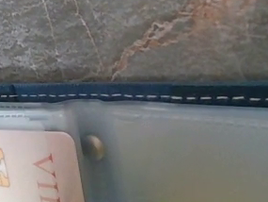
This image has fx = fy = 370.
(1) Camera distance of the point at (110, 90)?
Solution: 88 millimetres
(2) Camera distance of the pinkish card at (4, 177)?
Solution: 103 millimetres
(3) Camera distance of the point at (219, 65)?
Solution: 79 millimetres
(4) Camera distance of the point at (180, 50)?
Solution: 81 millimetres
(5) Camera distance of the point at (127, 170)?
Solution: 91 millimetres
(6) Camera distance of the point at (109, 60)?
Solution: 88 millimetres
